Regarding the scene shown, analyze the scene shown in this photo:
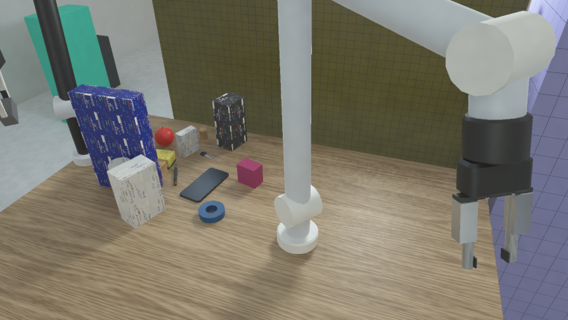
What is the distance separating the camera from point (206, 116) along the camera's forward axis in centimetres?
174.1

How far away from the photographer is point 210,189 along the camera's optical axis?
1.14 m

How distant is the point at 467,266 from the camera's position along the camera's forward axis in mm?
504

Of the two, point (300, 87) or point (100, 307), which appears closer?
point (300, 87)

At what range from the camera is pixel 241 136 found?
1.34 meters

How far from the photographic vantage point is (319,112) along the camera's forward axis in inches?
60.54

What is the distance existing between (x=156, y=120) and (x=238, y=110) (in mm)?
416

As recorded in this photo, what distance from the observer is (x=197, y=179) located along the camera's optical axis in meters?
1.18

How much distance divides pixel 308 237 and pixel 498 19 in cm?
64.8

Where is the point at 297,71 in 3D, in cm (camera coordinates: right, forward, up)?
(2.5, 71.4, 16.3)

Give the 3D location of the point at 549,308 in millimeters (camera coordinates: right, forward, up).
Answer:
(919, 1338, -514)

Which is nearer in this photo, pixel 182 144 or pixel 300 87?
pixel 300 87

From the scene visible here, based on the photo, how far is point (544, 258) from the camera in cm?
124.0

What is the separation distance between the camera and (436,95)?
1.35 meters

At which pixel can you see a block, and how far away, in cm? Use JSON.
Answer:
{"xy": [10, 112], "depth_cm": 77.0}

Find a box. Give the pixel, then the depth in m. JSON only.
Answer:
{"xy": [113, 126], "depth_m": 1.018}

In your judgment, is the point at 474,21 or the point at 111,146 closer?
the point at 474,21

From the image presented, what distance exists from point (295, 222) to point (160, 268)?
0.33m

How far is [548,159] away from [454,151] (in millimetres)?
384
